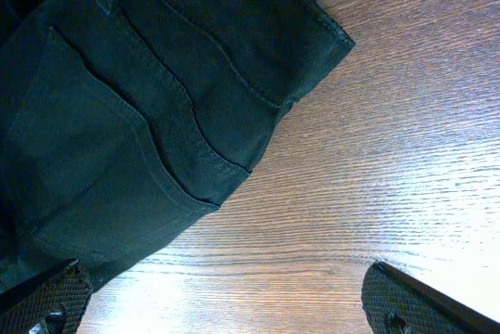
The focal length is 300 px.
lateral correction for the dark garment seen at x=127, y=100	left by 6.4 centimetres
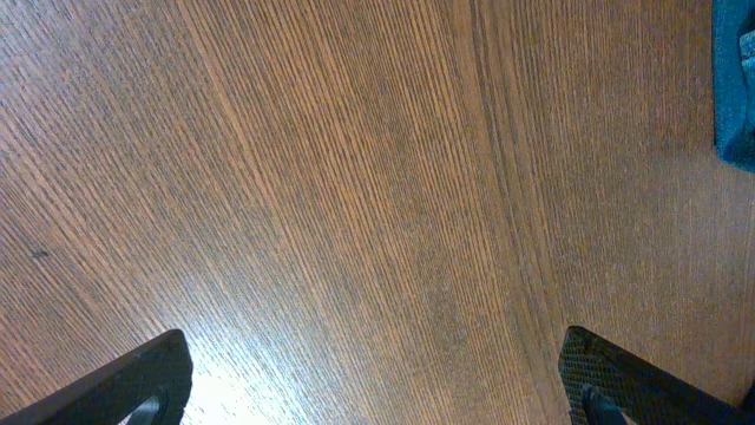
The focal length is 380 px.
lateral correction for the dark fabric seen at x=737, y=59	right by 18.8 centimetres
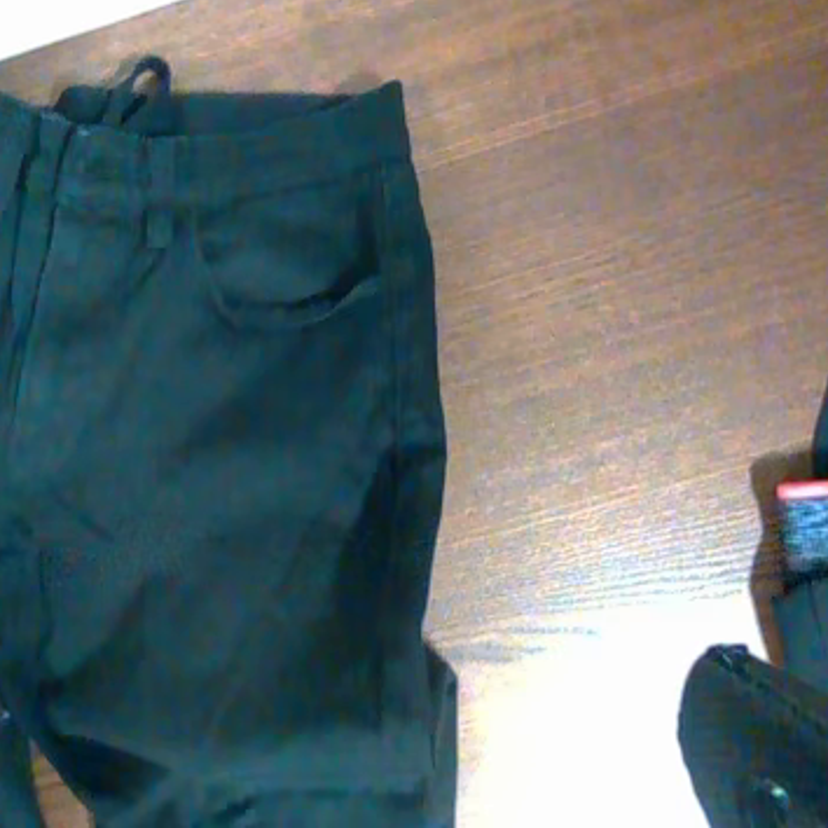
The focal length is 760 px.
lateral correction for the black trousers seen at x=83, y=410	left by 13.8 centimetres
